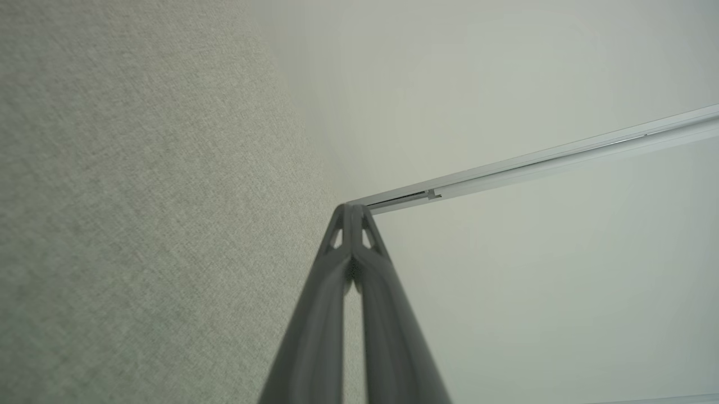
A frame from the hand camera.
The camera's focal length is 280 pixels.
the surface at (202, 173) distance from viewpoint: 183mm
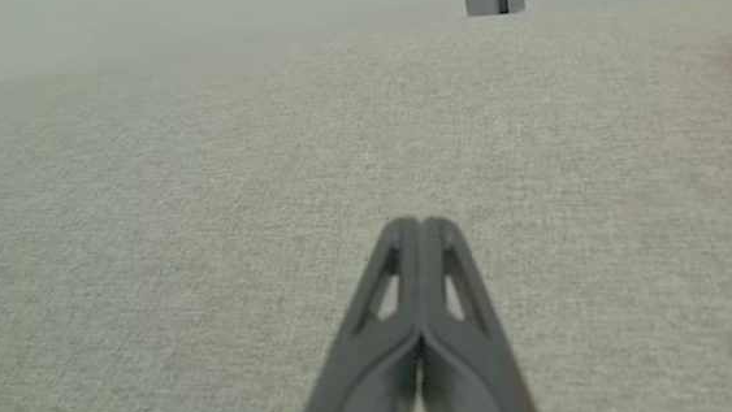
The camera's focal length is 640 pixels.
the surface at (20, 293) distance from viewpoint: 253mm
